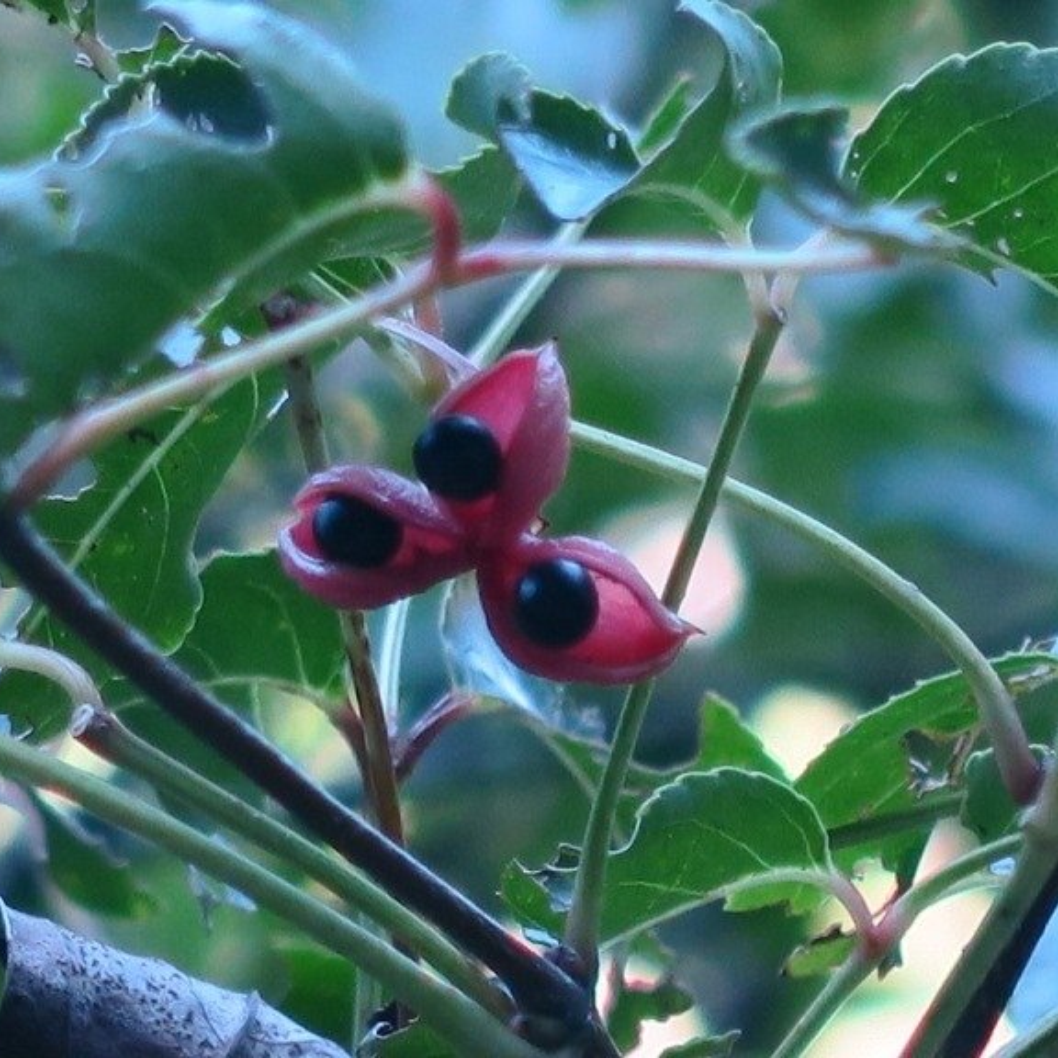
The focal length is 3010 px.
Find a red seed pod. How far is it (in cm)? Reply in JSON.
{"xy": [577, 612], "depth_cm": 17.2}
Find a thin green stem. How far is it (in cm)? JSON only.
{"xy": [645, 689], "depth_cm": 17.4}
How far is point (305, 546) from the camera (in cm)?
17.8
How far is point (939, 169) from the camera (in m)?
0.179
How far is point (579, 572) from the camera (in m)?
0.173
